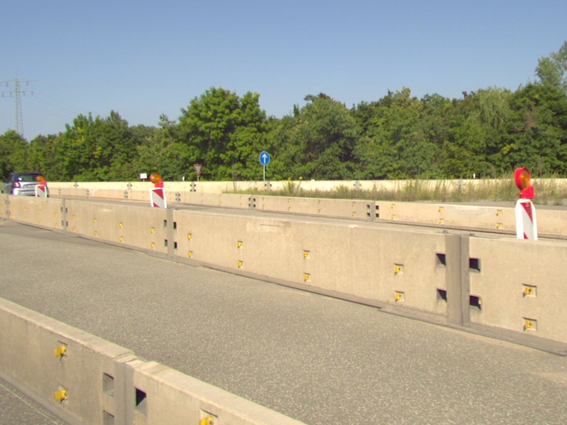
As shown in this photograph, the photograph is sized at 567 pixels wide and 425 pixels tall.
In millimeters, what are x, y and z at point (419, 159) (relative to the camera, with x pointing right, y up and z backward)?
(10331, 3877, -39740)

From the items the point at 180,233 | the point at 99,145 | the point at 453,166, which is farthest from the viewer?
the point at 99,145

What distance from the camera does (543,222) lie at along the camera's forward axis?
9932 millimetres

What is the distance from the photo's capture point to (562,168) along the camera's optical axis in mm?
45589

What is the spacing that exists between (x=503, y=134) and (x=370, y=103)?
25.7m

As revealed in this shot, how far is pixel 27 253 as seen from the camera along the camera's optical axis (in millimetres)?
10909

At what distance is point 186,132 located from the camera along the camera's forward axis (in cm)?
5650

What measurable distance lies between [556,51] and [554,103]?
6.67m

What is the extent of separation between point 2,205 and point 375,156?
28.3 metres

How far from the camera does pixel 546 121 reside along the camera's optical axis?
3951 centimetres

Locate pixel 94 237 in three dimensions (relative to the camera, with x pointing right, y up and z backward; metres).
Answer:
(-4.26, -0.52, -12.60)

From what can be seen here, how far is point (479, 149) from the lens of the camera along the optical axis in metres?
40.3

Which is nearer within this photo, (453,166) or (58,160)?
(453,166)

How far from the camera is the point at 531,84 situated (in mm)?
40446

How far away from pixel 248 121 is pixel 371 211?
117 ft

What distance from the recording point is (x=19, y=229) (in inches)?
642

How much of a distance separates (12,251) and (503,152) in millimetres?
35266

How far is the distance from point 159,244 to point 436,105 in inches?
2579

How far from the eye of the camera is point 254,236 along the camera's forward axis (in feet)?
24.9

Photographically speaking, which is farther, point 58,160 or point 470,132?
point 58,160

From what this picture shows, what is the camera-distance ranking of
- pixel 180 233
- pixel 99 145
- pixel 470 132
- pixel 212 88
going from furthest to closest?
1. pixel 99 145
2. pixel 212 88
3. pixel 470 132
4. pixel 180 233

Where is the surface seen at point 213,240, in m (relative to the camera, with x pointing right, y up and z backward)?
(-1.06, -0.40, -8.44)

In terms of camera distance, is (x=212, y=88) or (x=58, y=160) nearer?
(x=212, y=88)
